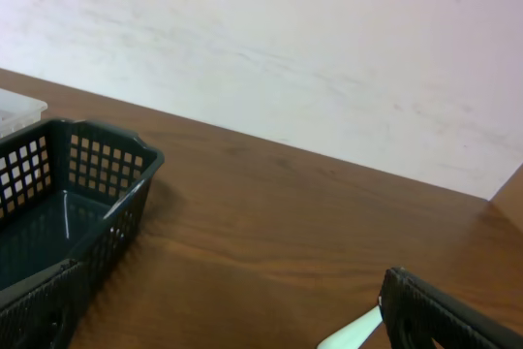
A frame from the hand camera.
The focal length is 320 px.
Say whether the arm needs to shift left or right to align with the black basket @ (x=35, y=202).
left

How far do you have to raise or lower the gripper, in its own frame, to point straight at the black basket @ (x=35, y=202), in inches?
3.5 down

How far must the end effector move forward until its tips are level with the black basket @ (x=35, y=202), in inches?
8.1

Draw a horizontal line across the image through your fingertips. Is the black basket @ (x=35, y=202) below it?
no

